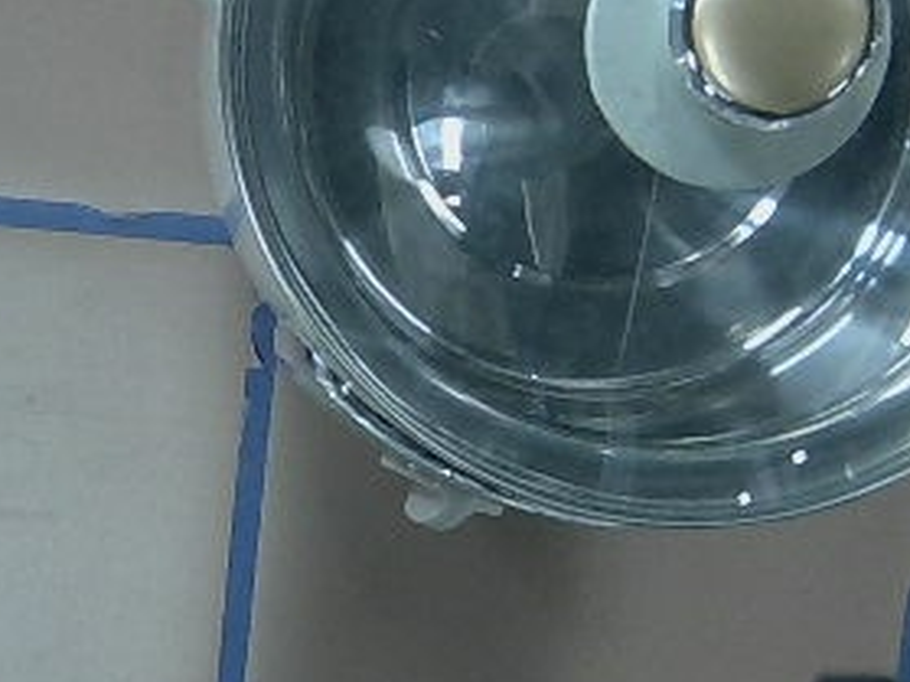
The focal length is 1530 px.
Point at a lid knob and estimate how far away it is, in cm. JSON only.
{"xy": [784, 8], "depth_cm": 31.7}
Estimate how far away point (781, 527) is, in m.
0.529
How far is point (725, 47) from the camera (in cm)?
31.8
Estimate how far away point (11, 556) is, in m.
0.530
